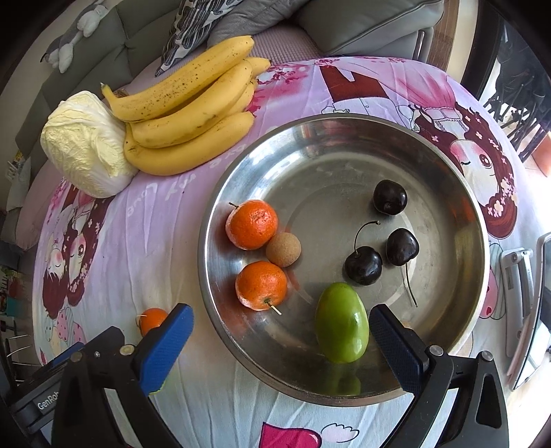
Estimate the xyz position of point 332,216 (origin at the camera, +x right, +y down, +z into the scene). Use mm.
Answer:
(45, -23, 175)

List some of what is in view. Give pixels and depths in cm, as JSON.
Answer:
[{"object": "steel bowl", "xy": [458, 193], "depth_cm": 13.0}, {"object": "small tan ball-shaped fruit", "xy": [283, 249], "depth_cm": 15.2}, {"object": "green mango-like fruit", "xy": [342, 322], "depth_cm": 12.2}]

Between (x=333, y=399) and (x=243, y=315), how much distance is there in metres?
0.090

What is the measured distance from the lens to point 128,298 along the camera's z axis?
191 mm

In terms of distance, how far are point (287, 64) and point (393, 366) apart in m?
0.424

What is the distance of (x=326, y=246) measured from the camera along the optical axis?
0.556 feet

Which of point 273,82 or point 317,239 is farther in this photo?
point 273,82

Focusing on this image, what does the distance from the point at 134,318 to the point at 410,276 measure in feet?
0.906

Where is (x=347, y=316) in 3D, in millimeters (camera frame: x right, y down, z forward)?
(43, 46, 122)

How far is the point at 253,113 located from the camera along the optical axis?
236 mm

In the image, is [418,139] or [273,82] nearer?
[418,139]

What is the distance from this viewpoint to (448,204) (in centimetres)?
14.1

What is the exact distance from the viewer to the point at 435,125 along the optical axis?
0.175m

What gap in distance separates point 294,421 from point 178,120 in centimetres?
30.1

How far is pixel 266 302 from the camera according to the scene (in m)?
0.142

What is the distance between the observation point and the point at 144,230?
0.689ft

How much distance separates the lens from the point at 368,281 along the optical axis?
0.459ft
